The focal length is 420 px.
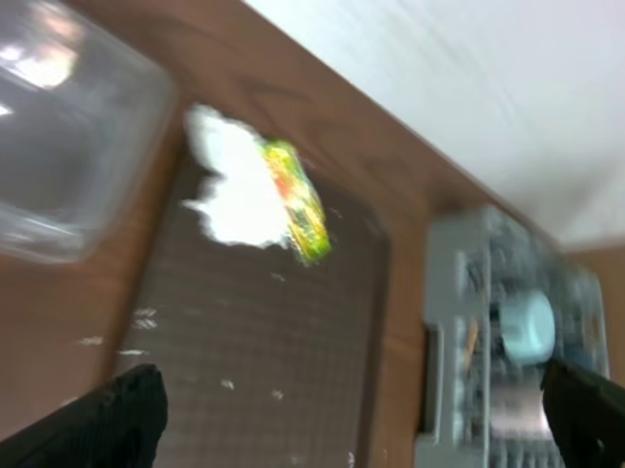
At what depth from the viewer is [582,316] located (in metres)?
0.83

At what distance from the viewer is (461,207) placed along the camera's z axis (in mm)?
730

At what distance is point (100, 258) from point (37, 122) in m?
0.12

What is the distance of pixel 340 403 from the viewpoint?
48.4 centimetres

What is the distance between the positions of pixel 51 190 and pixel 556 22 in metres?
0.53

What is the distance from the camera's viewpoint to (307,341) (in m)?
0.47

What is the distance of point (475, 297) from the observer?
55.4 centimetres

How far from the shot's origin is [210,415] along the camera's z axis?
38.9 cm

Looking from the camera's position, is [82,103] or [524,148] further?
[524,148]

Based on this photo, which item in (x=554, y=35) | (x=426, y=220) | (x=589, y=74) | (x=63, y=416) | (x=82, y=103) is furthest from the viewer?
(x=426, y=220)

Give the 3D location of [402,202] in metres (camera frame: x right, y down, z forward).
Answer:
(0.137, -0.048, 0.625)

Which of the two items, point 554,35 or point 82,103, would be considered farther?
point 554,35

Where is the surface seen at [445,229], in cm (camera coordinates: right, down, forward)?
(20.4, -0.7, 62.7)

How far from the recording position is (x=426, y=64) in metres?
0.54

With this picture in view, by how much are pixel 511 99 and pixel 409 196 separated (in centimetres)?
19.9

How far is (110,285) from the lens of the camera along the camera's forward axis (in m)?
0.36

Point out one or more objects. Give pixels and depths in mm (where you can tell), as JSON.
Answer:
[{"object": "white napkin", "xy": [235, 195], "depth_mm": 439}, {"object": "clear tub", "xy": [29, 130]}, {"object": "yellow-green wrapper", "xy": [297, 206], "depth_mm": 481}]

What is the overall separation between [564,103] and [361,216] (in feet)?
1.09
